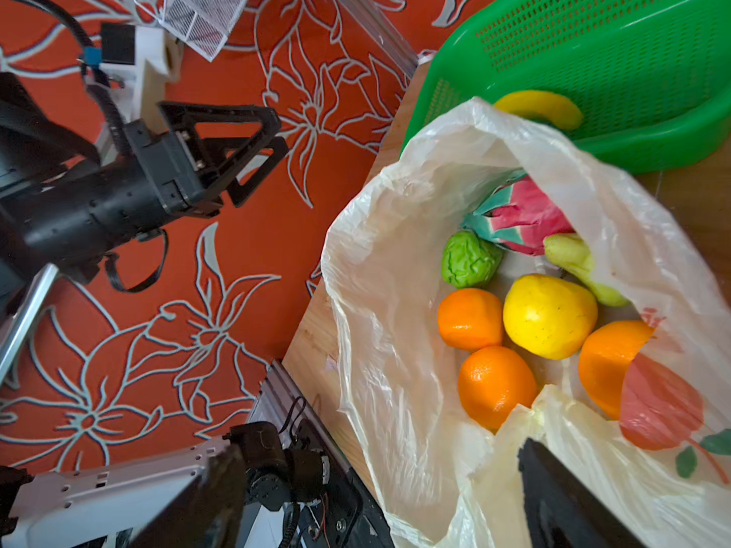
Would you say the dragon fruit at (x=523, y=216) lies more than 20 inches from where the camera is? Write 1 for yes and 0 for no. 0
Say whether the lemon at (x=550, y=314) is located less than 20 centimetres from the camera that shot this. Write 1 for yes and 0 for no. 0
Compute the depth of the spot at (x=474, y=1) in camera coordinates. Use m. ~0.59 metres.
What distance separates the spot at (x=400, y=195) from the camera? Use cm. ~30 centimetres.
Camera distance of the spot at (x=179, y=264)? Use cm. ~66 centimetres.
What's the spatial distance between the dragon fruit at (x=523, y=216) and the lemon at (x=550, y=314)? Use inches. ~4 inches.
